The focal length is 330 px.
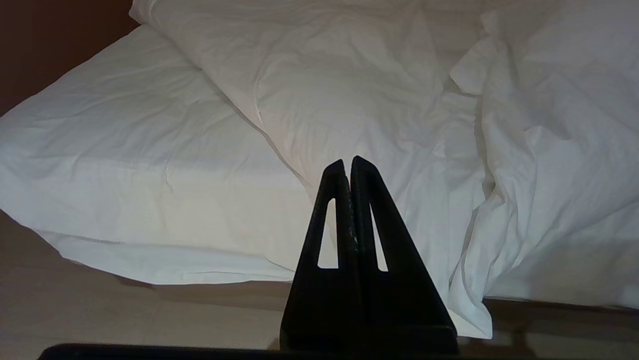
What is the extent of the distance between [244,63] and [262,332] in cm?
65.7

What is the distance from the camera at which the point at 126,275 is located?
0.642m

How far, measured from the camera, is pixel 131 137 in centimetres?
53.2

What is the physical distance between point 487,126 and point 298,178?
0.266 metres

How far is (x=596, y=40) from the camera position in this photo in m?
0.495

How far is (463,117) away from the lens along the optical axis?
19.25 inches

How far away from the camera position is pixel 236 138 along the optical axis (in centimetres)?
51.2

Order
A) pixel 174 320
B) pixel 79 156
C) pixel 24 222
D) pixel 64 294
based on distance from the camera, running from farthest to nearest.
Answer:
pixel 64 294, pixel 174 320, pixel 24 222, pixel 79 156

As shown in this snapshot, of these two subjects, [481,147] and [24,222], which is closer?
[481,147]

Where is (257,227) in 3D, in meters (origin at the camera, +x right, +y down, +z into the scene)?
(-0.103, 0.071, 0.541)

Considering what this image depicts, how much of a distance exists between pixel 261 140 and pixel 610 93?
1.611 feet

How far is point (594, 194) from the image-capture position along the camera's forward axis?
371mm

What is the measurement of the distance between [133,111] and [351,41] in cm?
40.4

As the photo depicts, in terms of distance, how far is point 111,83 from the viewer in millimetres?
651

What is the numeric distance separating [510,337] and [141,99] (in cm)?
96.7

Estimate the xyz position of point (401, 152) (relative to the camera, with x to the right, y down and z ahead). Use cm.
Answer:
(10.2, -3.9, 40.7)

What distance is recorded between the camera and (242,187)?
494 mm

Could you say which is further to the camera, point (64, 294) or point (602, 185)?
point (64, 294)

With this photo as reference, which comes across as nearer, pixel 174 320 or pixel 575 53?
pixel 575 53

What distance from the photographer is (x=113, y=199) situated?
0.557m

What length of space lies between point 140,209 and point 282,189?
10.69 inches

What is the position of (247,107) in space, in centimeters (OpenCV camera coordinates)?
(-10.5, -11.2, 47.9)

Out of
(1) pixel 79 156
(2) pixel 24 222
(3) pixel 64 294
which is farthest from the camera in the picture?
(3) pixel 64 294
